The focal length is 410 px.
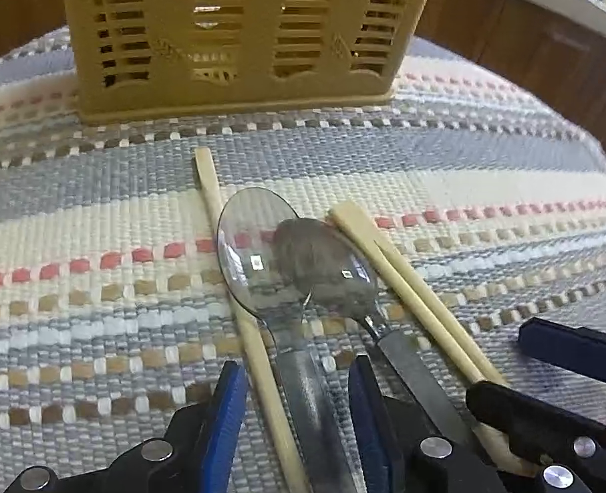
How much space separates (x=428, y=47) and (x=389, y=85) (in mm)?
118

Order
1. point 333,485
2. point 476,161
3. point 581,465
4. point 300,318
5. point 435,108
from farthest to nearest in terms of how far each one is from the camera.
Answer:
1. point 435,108
2. point 476,161
3. point 300,318
4. point 333,485
5. point 581,465

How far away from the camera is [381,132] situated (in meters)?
0.220

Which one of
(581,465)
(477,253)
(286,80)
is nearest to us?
(581,465)

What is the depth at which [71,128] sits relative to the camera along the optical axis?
0.603ft

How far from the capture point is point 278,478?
0.112 metres

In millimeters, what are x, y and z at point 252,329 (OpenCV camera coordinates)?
(-17, 28, 138)

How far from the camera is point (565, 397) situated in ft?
0.471

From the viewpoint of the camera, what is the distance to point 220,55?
0.180 meters

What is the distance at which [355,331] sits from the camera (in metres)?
0.147

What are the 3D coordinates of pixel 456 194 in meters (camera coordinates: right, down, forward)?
(0.080, -0.028, 0.203)

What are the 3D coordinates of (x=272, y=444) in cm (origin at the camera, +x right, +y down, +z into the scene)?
(-0.9, 6.2, 11.8)

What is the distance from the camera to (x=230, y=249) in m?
0.155

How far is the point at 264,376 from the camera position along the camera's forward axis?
0.419 feet

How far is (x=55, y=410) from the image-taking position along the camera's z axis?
0.358 feet

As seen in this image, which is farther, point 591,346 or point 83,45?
point 83,45

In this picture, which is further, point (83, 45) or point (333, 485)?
point (83, 45)

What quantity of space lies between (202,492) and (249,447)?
0.051 m

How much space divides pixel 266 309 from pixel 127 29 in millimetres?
137

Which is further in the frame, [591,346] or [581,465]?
[591,346]

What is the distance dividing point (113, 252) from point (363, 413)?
0.110m

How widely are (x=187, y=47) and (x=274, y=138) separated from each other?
63 mm

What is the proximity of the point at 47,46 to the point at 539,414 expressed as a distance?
35.1 centimetres
